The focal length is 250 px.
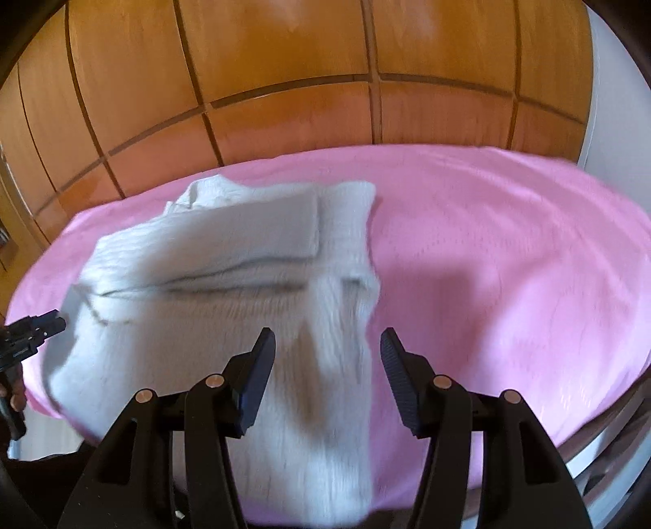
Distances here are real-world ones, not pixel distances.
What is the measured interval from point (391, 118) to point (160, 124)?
55.7 centimetres

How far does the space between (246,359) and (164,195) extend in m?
0.553

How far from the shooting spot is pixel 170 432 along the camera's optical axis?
0.061 metres

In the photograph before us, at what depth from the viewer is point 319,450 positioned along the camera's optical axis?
0.122 meters

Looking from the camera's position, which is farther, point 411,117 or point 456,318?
point 411,117

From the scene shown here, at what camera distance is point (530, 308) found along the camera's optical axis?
0.172 meters

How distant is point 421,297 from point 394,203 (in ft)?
0.498

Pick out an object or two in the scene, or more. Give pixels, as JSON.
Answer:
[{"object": "sweater", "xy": [228, 261]}]

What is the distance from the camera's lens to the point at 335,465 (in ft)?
0.378

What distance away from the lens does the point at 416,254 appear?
0.762ft

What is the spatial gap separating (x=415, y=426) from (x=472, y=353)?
0.396 ft

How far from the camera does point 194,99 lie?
0.415 m

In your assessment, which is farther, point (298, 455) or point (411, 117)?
point (411, 117)

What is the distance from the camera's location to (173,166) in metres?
0.535

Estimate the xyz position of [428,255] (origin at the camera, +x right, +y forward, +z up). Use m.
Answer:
(0.100, 0.229, 0.015)

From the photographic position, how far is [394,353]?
0.096 m

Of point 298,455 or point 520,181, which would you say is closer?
point 298,455

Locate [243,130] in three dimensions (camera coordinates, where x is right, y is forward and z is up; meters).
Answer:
(-0.186, 0.486, 0.321)
